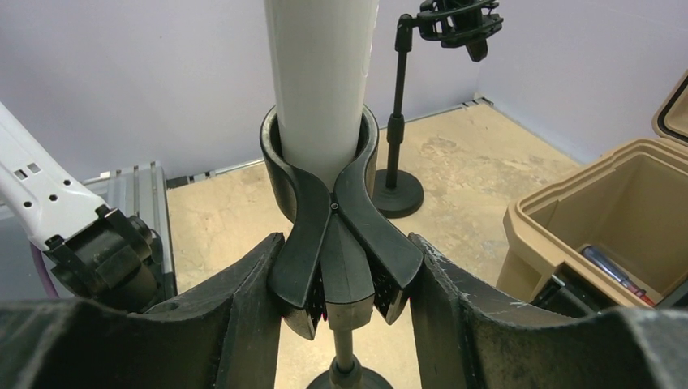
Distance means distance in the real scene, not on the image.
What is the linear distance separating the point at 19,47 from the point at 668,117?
2.703ft

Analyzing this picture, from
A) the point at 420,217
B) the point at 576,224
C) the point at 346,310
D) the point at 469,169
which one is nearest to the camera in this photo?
the point at 346,310

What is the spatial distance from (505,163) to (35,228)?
672 mm

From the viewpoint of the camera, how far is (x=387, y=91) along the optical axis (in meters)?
0.770

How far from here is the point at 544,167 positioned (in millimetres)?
642

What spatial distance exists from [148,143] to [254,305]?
656mm

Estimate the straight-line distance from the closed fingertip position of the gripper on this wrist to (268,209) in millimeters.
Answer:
449

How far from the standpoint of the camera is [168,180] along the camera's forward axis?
66.5cm

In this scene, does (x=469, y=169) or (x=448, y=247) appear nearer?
(x=448, y=247)

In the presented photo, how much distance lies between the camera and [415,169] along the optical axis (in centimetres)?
64.4

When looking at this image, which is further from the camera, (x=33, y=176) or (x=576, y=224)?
(x=576, y=224)

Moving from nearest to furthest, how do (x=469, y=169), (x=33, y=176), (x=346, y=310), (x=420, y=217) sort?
(x=346, y=310) < (x=33, y=176) < (x=420, y=217) < (x=469, y=169)

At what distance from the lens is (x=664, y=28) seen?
0.495 m

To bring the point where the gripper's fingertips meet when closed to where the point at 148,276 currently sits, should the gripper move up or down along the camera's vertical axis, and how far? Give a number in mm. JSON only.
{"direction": "down", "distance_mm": 68}

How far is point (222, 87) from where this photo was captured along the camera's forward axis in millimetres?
623

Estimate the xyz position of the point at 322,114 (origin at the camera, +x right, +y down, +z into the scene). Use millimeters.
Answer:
(-10, -29, 121)

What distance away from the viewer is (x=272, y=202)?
58.8 cm

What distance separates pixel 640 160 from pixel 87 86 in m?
0.767

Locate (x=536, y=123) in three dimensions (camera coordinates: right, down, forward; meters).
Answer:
(0.391, -0.159, 0.735)

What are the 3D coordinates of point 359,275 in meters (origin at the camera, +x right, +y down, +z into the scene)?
(0.002, 0.023, 0.105)

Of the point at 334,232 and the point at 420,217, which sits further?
the point at 420,217

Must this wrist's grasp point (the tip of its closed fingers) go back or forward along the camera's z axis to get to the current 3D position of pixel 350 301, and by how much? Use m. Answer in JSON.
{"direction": "back", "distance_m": 0.053}

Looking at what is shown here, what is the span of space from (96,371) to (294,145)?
0.360ft

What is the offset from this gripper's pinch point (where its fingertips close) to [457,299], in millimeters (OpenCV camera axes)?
(27, -3, -67)

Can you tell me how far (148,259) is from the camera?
17.77 inches

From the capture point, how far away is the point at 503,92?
79.6 cm

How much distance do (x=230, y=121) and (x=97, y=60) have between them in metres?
0.218
